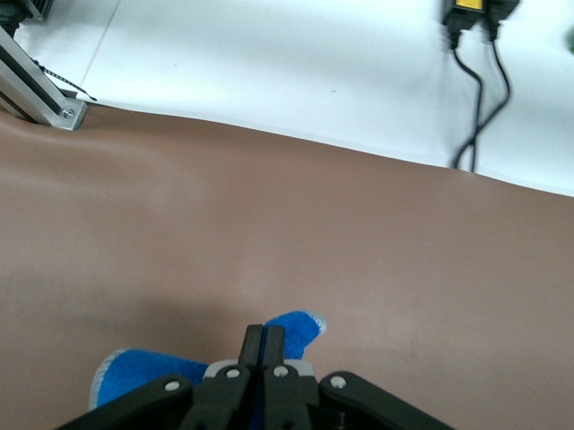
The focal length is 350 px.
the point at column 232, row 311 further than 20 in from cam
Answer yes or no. No.
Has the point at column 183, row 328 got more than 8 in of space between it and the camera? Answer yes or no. Yes.
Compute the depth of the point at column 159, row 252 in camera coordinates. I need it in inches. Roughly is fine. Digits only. 14
